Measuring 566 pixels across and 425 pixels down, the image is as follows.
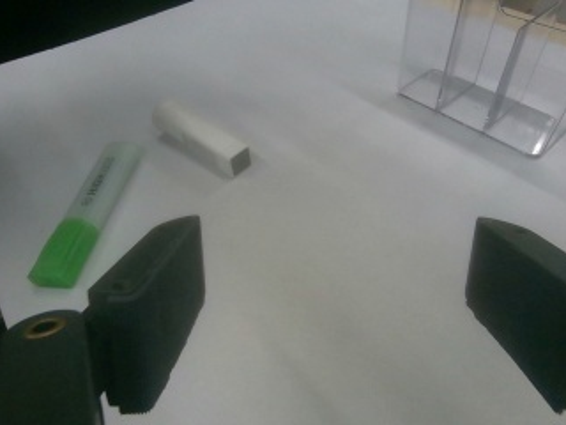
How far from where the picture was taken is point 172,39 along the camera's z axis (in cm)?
42.4

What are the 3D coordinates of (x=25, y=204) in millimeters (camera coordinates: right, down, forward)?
(-179, -6, 275)

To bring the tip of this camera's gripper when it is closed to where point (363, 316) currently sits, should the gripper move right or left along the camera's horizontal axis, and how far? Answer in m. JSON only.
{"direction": "right", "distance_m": 0.028}

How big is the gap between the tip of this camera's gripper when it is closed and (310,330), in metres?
0.101

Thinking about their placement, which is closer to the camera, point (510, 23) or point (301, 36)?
point (510, 23)

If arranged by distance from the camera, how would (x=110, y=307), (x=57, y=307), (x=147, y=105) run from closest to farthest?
1. (x=110, y=307)
2. (x=57, y=307)
3. (x=147, y=105)

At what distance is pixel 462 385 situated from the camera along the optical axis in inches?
6.80

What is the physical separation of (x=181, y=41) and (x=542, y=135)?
358mm

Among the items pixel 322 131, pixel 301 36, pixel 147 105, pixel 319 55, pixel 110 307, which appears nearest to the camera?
pixel 110 307

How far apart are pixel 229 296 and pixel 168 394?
55 mm

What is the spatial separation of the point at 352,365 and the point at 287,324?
39 millimetres

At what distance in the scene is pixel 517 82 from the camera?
242 mm

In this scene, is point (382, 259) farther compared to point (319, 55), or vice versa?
point (319, 55)

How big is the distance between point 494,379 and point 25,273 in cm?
26.3

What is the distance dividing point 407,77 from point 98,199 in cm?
25.1

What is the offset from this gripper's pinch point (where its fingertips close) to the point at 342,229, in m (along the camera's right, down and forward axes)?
(0.023, 0.004, 0.126)

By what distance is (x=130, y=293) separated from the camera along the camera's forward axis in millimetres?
67

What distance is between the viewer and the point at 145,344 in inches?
2.74

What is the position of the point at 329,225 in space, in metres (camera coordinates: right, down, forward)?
(0.030, 0.008, 0.240)

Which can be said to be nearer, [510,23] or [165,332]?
[165,332]

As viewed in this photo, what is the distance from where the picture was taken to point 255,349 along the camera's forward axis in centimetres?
19.3

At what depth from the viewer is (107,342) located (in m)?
0.068

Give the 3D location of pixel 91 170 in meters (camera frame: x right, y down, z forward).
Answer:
(-0.137, -0.030, 0.281)

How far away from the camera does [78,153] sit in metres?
0.309

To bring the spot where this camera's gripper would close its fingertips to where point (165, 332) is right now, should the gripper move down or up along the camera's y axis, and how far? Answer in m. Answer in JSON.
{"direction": "down", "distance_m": 0.017}

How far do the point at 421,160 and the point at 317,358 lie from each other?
0.161m

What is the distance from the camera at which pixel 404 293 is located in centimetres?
20.6
